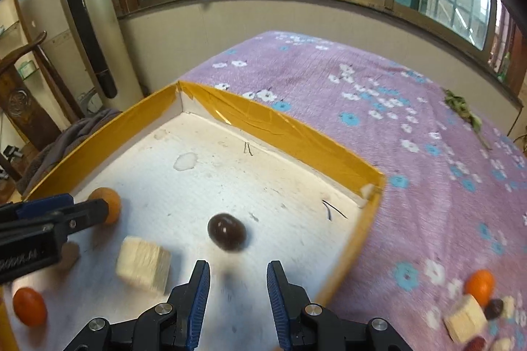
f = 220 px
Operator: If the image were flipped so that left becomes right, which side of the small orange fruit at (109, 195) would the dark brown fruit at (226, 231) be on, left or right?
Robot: Left
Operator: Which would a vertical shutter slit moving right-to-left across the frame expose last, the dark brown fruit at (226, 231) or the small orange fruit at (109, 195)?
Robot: The small orange fruit
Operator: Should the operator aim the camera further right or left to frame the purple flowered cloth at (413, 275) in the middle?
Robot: Right
